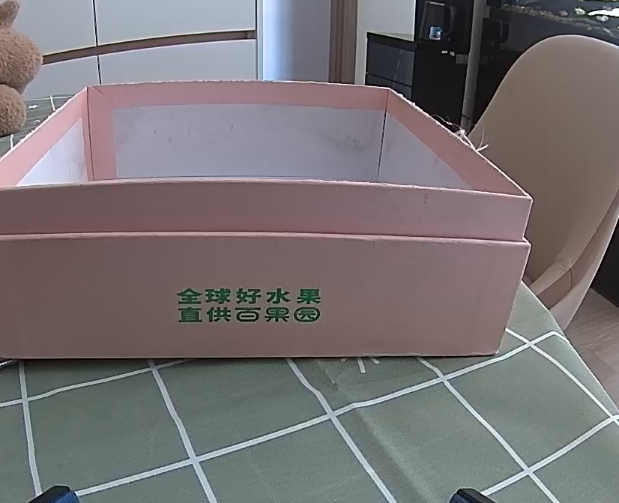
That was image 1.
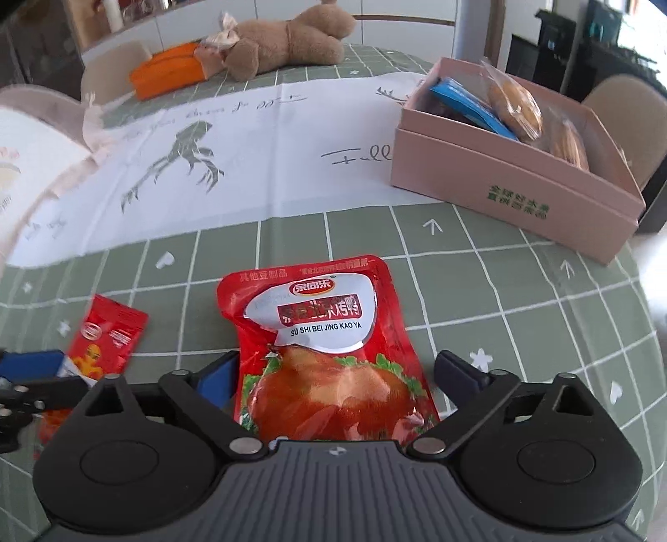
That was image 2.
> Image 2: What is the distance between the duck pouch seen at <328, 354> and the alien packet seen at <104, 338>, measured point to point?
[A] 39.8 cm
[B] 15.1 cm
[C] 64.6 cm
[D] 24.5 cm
B
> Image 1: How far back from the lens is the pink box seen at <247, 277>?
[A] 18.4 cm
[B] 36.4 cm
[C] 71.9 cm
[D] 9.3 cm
A
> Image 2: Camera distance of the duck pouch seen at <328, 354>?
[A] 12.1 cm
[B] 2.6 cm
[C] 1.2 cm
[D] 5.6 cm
A
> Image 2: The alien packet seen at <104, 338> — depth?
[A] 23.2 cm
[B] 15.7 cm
B
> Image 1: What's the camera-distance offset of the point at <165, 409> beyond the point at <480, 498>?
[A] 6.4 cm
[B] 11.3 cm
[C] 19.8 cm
A
